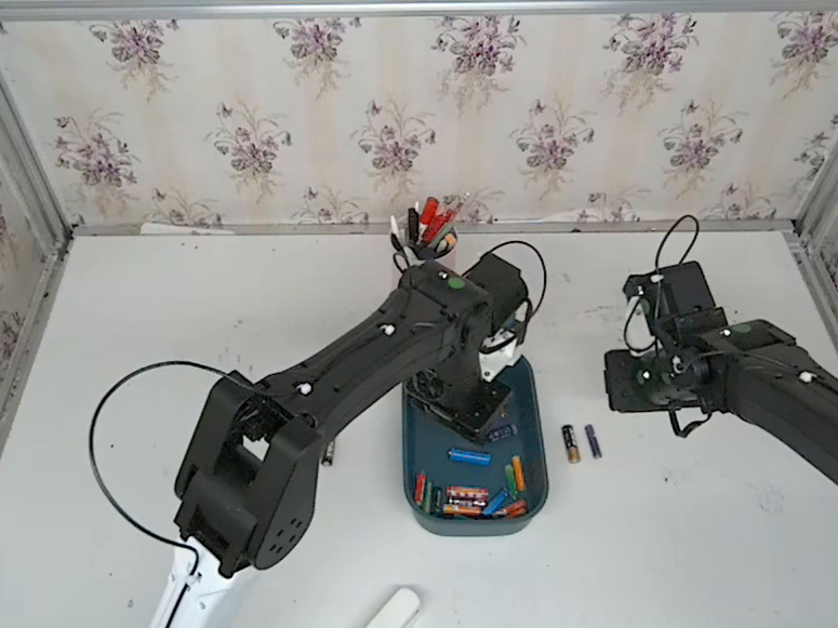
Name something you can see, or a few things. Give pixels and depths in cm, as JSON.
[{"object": "white rectangular case", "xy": [396, 614], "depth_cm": 82.7}]
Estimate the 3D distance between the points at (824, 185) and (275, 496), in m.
1.024
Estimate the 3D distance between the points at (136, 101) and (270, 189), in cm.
23.1
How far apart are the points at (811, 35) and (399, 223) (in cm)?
59.5
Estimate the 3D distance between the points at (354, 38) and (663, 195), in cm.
54.5
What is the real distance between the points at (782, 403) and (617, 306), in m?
0.550
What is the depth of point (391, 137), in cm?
115.8
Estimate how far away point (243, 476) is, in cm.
56.8
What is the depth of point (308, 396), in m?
0.585
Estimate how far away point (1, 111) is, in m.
1.064
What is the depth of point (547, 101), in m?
1.113
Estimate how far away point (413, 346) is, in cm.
65.0
